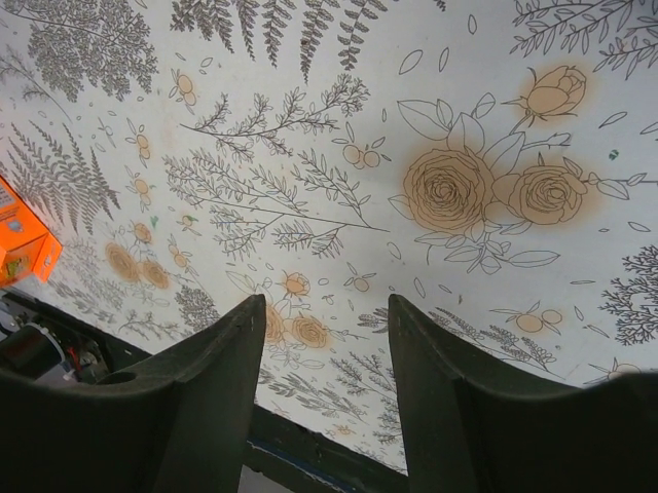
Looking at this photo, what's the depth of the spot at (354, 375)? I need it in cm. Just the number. 27.8
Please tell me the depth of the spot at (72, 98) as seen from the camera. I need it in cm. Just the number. 27.3
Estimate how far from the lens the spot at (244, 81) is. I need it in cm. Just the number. 20.5
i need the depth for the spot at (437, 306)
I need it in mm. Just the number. 217
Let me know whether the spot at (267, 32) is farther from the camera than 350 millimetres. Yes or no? No.
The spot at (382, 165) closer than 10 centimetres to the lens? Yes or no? No.
